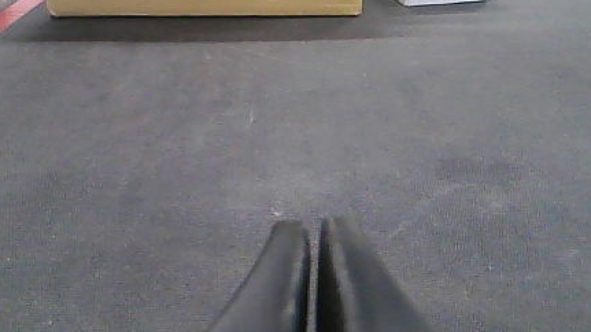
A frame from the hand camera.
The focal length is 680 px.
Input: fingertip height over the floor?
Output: 0.177m
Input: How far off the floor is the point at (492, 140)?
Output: 0.000m
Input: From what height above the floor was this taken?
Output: 0.248m
